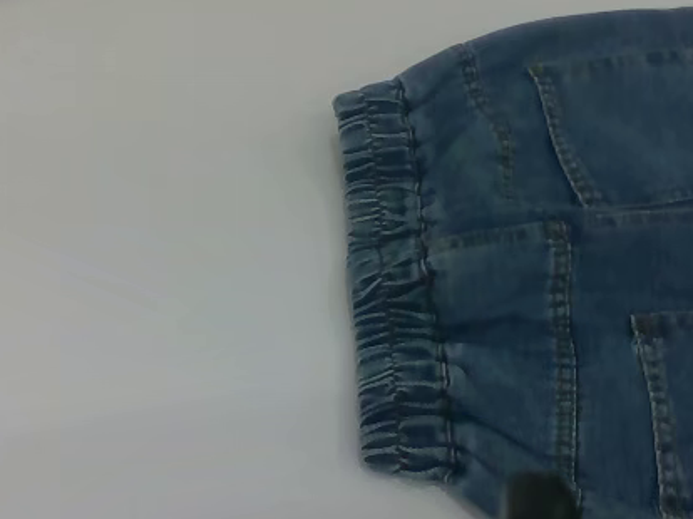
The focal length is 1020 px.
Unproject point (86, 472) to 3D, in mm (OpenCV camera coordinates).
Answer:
(-121, 100, 481)

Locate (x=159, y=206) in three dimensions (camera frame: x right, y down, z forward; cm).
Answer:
(-10.5, -2.9, 58.6)

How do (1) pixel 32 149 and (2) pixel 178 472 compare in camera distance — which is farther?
(1) pixel 32 149

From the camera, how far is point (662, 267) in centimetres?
52.2

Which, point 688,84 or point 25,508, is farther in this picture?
point 688,84

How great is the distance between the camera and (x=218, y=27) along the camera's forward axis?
2.235ft

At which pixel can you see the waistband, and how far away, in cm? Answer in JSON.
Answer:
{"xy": [392, 290], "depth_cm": 51.9}

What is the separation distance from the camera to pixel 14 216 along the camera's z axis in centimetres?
58.4

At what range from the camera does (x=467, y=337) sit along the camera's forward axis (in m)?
0.504

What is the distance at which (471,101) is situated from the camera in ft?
1.990

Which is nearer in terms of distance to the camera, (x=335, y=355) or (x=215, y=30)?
(x=335, y=355)

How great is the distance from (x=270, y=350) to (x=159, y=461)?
0.078 m

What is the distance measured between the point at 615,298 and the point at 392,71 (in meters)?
0.221

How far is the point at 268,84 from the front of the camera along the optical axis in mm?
646

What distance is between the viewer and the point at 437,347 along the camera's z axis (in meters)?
0.500

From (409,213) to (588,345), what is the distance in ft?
0.398

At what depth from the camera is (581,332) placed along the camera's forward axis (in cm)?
50.5

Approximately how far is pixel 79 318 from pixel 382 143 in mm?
191
